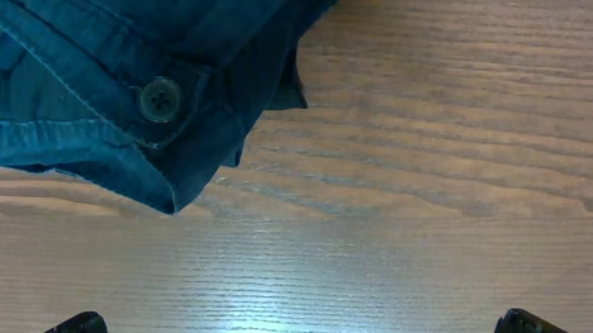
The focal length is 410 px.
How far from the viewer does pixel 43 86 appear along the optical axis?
16.5cm

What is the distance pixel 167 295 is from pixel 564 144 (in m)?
0.275

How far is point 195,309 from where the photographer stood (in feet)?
0.866

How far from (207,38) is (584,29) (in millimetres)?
245

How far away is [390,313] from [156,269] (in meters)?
0.155

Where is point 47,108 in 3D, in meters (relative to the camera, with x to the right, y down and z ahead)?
(-0.101, -0.024, 0.169)

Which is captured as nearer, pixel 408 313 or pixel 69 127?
pixel 69 127

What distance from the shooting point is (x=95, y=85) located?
0.150 meters

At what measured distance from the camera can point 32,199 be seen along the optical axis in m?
0.264

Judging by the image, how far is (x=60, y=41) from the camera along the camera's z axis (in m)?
0.147

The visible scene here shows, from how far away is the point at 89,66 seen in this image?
0.149 m

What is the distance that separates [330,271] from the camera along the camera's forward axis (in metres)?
0.263

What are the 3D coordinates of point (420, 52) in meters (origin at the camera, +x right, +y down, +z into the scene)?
(0.079, -0.072, 0.264)

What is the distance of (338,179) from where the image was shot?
263 millimetres

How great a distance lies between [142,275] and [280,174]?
111 millimetres

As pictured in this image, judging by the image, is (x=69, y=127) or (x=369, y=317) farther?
(x=369, y=317)

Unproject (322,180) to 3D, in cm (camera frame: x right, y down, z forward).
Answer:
(1.7, 0.9, 26.4)

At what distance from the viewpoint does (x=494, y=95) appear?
0.264m

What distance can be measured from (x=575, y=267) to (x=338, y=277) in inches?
6.17

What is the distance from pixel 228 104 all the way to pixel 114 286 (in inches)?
6.57
